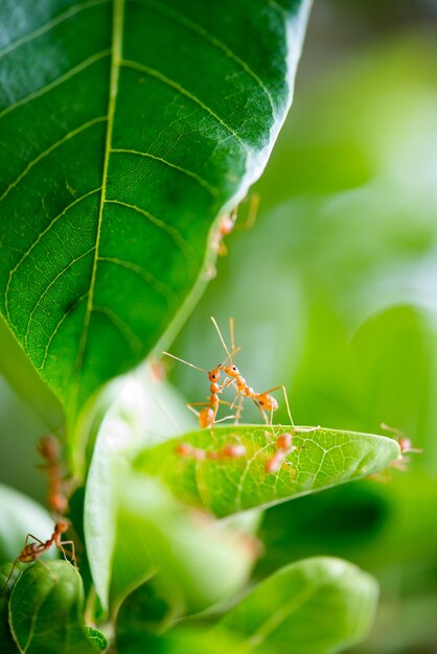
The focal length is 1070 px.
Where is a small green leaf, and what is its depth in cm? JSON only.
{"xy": [250, 469], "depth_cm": 13.2}
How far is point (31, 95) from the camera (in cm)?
11.0
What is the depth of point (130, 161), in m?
0.11
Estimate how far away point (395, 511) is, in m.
0.18
